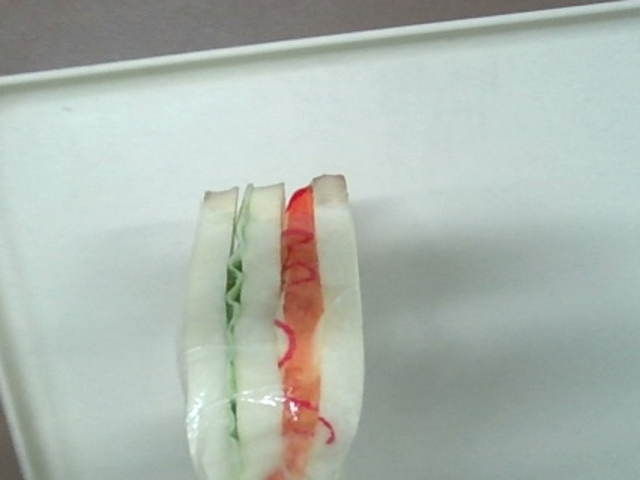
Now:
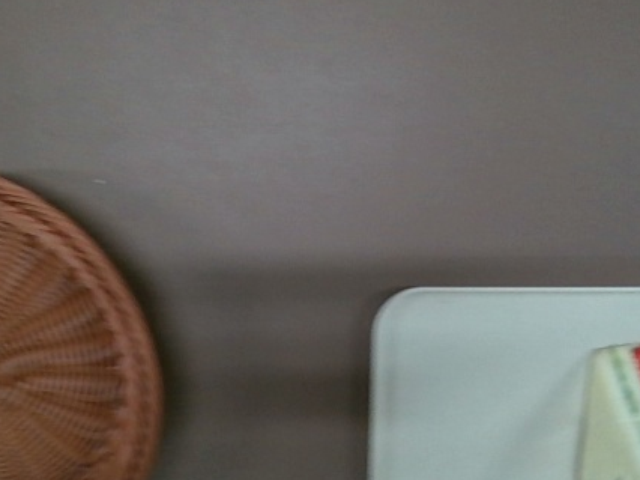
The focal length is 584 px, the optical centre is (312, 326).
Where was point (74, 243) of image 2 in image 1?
out of view
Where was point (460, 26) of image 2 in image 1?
out of view
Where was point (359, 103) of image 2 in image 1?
out of view
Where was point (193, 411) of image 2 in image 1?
out of view
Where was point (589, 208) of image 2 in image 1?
out of view
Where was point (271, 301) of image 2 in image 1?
out of view
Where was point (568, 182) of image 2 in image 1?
out of view
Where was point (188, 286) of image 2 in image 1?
out of view
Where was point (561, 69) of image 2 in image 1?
out of view
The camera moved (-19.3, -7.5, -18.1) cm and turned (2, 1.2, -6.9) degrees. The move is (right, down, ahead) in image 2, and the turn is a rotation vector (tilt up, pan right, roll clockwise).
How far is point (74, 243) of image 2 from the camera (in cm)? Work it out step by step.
In image 1: out of view, so can't triangulate
Depth ≈ 34.9 cm
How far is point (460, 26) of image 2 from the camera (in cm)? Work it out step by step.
In image 1: out of view, so can't triangulate
Depth ≈ 38.2 cm
